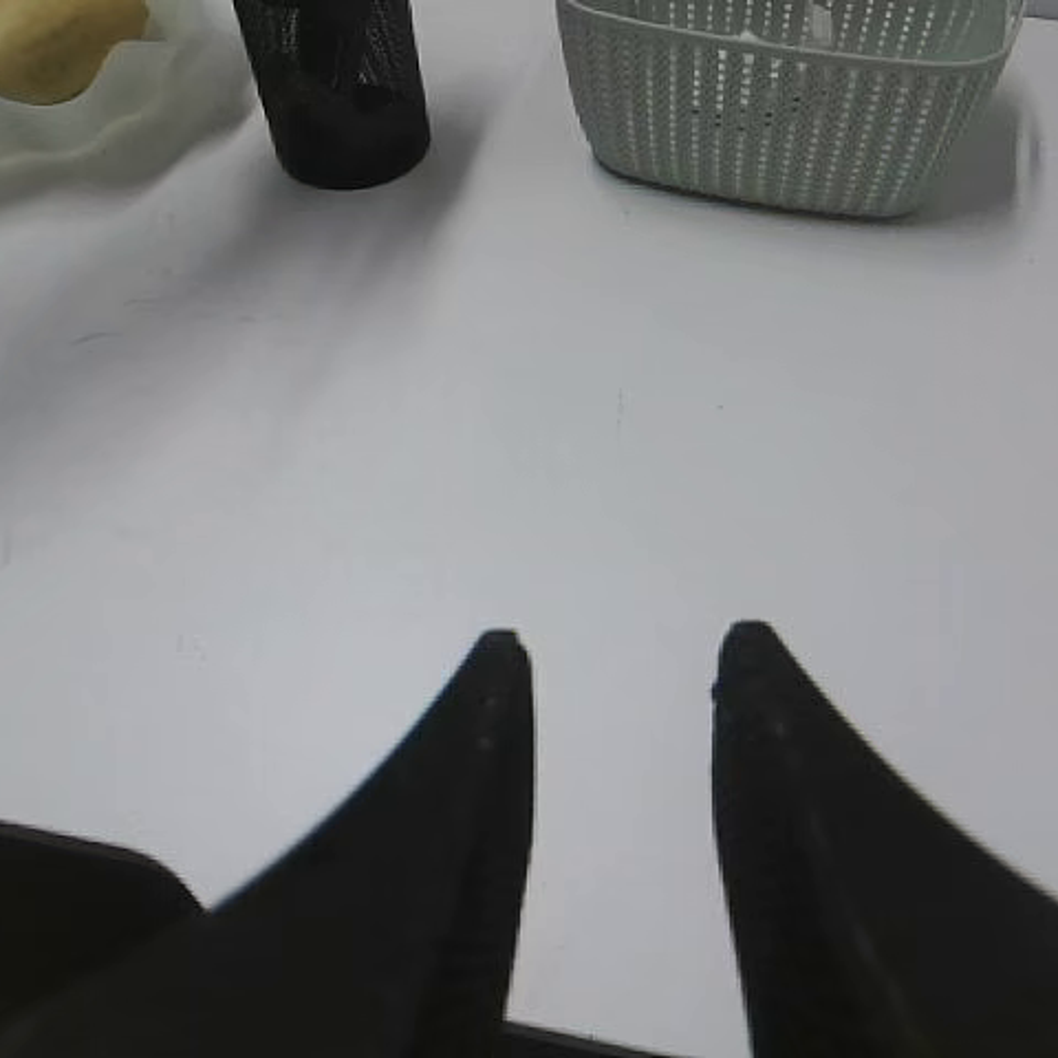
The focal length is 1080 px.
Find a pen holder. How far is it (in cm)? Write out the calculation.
Location: (338, 89)
Endpoints: (262, 101), (419, 75)
Apparent size = √((419 - 262)² + (101 - 75)²) = 159 px
Physical size ≈ 7.1 cm
Distance from the camera = focal length · physical size / apparent size = 1080 · 7.1 / 159 = 48.2 cm
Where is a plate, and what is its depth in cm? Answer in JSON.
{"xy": [62, 111], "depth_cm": 49.7}
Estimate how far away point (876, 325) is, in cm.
46.1
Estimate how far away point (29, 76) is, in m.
0.519
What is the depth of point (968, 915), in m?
0.069
